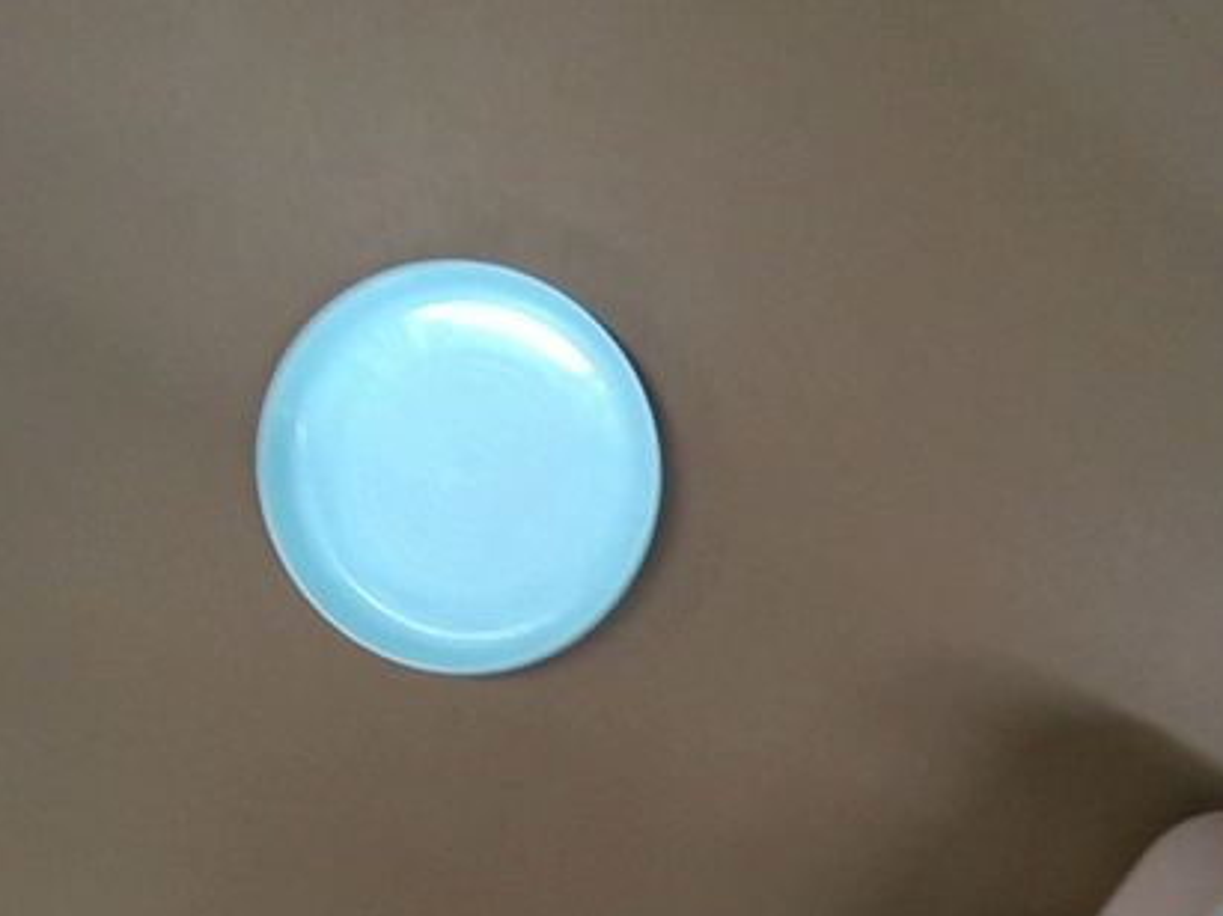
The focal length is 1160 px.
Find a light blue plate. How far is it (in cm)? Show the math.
Pixel: (456, 459)
Opposite edges: (458, 263), (458, 673)
Apparent size = 673 - 263 = 410 px
True size: about 18.6 cm
Depth = focal length * true size / apparent size = 1160 * 18.6 / 410 = 52.6 cm
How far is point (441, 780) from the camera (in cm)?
56.1
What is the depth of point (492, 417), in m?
0.529
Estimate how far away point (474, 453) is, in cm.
53.2
